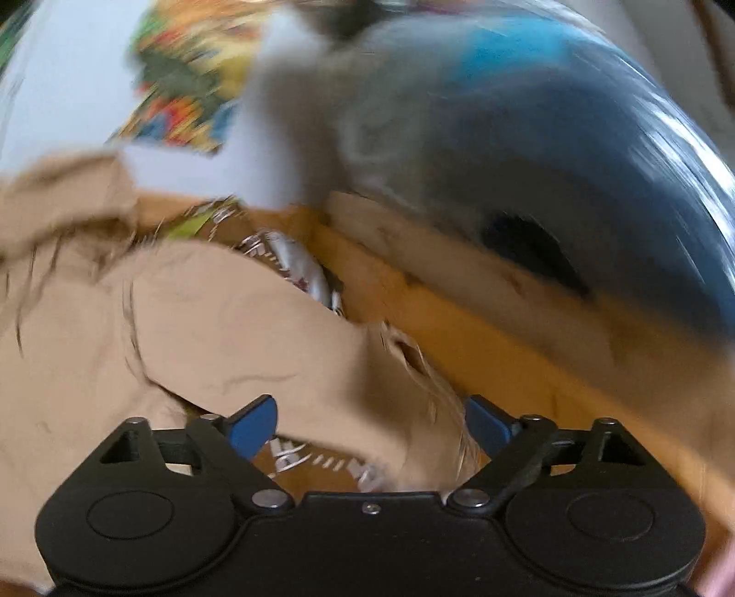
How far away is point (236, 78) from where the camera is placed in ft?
1.626

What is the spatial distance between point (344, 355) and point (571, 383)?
249 mm

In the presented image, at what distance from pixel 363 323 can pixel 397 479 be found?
0.653 ft

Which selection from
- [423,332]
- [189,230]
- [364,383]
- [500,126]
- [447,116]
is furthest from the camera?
[189,230]

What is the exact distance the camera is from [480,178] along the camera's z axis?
22.5 cm

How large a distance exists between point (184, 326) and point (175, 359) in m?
0.047

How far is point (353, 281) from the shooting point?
0.456 meters

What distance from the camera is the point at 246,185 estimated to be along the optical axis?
0.606 metres

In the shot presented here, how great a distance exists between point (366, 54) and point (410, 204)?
0.631ft

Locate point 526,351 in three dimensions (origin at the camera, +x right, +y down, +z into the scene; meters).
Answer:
(0.112, 0.024, 0.233)

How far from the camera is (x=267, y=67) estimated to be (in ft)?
1.668

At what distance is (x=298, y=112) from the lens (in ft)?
1.893

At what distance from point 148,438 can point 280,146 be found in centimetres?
65.5

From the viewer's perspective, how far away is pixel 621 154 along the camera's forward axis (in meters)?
0.134

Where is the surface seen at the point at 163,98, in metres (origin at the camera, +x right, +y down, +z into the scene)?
(-0.391, -0.410, 0.455)

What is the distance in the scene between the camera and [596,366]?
0.600 ft

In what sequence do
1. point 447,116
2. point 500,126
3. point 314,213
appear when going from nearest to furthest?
point 500,126 → point 447,116 → point 314,213

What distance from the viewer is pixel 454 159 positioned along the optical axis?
0.241m

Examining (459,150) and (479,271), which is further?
(479,271)

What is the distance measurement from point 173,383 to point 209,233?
0.253 m

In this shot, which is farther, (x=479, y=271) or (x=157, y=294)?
(x=157, y=294)

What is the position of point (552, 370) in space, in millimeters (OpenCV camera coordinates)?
(123, 36, 210)

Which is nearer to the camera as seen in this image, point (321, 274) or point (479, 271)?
point (479, 271)
